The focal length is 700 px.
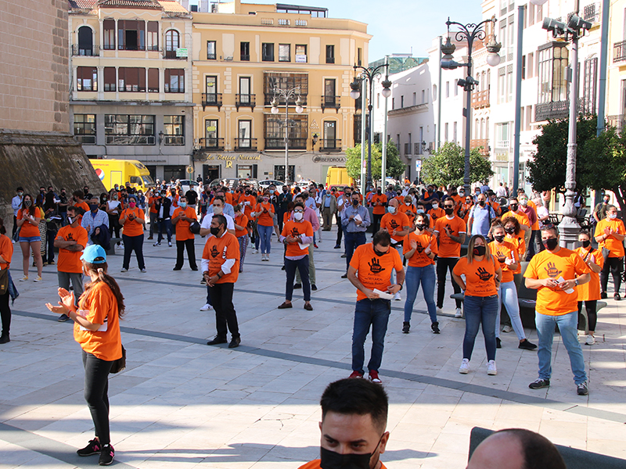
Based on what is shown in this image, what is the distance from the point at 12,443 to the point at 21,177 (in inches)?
761

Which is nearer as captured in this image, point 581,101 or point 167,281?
point 167,281

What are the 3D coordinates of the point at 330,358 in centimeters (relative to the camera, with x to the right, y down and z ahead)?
(21, 151, 854)

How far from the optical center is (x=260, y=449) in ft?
18.6

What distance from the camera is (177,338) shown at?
369 inches

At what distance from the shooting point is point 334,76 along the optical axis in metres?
57.6

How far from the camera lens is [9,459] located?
5320mm

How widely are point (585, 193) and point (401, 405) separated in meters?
20.2

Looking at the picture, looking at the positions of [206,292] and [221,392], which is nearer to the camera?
[221,392]

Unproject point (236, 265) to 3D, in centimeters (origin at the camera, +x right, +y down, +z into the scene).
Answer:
(-98, 40, 896)

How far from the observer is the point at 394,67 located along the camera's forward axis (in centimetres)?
7705

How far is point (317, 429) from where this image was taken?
6.12 m

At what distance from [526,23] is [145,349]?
35.7m

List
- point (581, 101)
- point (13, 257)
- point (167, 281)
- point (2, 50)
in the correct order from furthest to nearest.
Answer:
point (581, 101) > point (2, 50) > point (13, 257) > point (167, 281)

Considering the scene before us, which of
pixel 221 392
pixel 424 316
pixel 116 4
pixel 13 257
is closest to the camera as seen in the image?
pixel 221 392

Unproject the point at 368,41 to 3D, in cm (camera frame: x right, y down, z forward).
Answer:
(462, -1631, 5936)

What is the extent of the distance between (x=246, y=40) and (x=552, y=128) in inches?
1419

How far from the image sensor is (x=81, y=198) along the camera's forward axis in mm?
14298

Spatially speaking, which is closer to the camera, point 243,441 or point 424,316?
point 243,441

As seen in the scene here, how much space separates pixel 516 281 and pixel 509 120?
32004 mm

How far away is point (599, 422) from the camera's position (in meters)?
6.51

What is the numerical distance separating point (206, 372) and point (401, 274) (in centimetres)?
244

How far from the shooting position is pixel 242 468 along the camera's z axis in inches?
208
